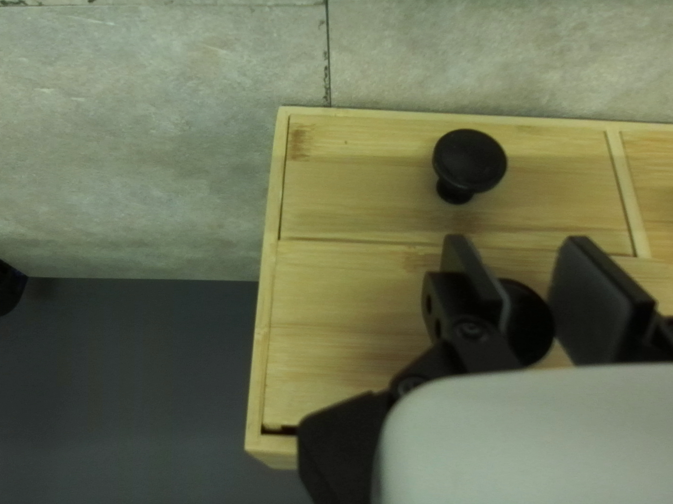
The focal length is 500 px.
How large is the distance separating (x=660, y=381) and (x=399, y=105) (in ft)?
0.614

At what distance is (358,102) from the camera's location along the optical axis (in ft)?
0.797

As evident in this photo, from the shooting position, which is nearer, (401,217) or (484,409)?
(484,409)

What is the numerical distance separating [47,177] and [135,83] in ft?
0.404

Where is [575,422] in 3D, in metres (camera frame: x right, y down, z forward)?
(0.035, 0.025, 0.074)

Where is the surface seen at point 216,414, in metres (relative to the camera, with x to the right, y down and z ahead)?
(-0.110, 0.149, 0.453)

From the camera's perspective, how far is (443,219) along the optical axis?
19.9 centimetres

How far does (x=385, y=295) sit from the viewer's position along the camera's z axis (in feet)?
0.603

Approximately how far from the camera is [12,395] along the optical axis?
1.494 feet

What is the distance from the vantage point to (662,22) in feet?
0.668

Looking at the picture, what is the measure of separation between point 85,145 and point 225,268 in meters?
0.187

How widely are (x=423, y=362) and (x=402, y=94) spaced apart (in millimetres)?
158

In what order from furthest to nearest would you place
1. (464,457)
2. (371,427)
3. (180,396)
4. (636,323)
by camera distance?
(180,396) > (636,323) > (371,427) > (464,457)

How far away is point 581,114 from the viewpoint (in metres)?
0.247

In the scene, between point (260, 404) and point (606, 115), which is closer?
point (260, 404)

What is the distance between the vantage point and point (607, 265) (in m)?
0.137

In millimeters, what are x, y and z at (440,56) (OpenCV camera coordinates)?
(43, -83, 213)

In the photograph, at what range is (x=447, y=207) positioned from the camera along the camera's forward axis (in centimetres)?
20.2

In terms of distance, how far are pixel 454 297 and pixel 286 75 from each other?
0.145 metres

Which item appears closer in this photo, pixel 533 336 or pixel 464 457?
pixel 464 457

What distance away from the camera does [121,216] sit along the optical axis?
1.194 ft

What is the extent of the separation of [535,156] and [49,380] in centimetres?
45.9

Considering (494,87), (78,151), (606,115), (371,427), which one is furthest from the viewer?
(78,151)
